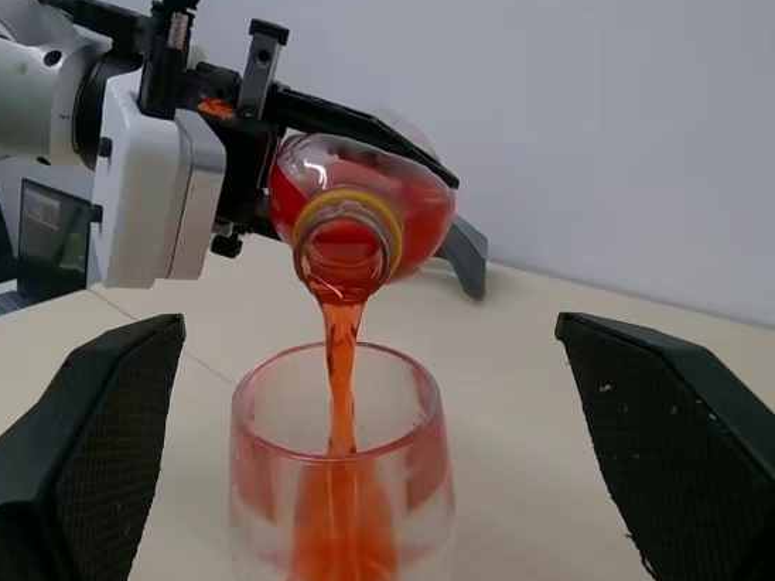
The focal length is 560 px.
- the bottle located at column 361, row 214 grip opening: 55 mm
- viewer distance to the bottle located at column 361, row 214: 157 mm
